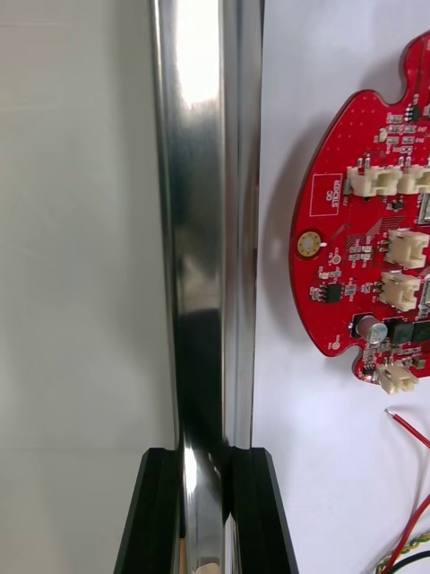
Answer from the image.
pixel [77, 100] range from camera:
9.0 cm.
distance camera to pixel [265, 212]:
10.5 cm.
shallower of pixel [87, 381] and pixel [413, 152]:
Pixel [413, 152].
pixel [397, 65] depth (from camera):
9.4 cm.
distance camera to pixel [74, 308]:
11.1 cm.
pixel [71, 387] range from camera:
12.2 cm.
